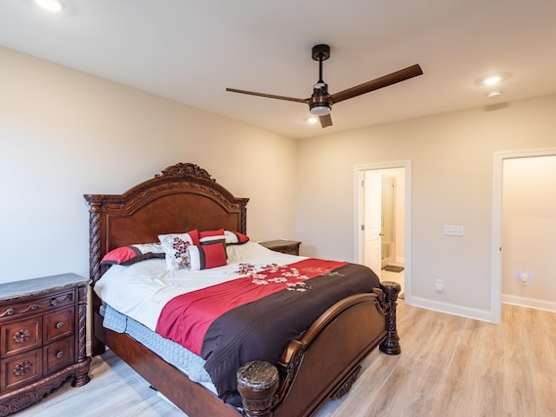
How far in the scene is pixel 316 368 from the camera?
1804mm

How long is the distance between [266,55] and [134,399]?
2941mm

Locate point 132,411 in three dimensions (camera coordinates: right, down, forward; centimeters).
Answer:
(-104, 145, 203)

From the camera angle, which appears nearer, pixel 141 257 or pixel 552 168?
pixel 141 257

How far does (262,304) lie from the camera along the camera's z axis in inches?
71.6

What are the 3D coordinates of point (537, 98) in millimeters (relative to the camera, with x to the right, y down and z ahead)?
(3013, -1281, 3333)

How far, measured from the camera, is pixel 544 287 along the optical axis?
4043mm

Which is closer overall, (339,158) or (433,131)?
(433,131)

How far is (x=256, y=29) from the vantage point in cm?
207

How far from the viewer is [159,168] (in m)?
3.36

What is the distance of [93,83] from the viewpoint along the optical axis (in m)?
2.81

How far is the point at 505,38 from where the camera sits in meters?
2.17

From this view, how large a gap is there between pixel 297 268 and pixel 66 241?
2213 millimetres

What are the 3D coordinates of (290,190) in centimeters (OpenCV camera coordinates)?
(23, -33, 534)

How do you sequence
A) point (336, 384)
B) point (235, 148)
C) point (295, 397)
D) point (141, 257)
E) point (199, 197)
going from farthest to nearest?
point (235, 148) > point (199, 197) > point (141, 257) > point (336, 384) > point (295, 397)

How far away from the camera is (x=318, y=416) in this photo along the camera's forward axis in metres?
2.00

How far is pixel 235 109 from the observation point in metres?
3.81

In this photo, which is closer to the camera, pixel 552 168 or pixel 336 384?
pixel 336 384

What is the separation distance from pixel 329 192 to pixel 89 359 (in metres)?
3.97

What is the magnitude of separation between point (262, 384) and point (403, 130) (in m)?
4.05

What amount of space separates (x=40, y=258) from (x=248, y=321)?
2137 mm

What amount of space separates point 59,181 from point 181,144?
1.38m

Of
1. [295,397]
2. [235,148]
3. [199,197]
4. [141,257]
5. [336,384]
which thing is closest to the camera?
[295,397]
